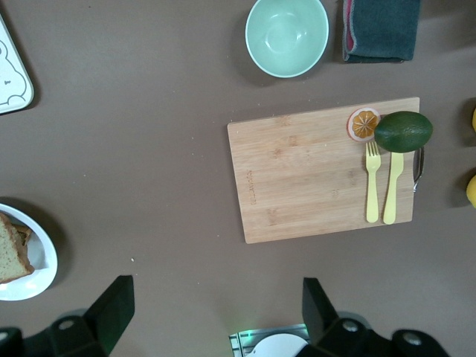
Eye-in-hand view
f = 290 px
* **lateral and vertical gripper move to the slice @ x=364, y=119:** 0.23 m right and 0.12 m up
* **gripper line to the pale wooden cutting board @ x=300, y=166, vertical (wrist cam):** 0.04 m up
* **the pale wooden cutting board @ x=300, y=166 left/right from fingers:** 0.12 m right
